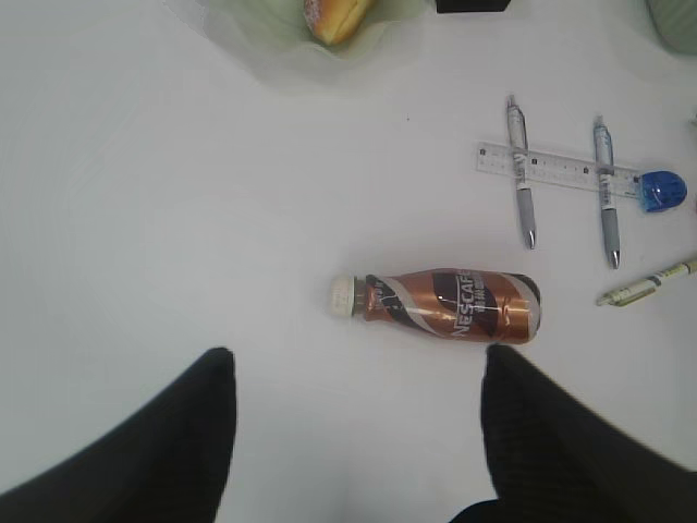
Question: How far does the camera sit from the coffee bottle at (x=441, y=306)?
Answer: Looks like 41.1 cm.

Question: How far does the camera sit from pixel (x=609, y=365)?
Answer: Looks like 47.1 cm.

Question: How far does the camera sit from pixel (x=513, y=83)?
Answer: Looks like 52.1 cm.

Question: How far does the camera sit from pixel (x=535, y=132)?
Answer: Looks like 51.2 cm.

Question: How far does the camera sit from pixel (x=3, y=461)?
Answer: Looks like 39.6 cm.

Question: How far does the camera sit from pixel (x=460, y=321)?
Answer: Looks like 41.1 cm.

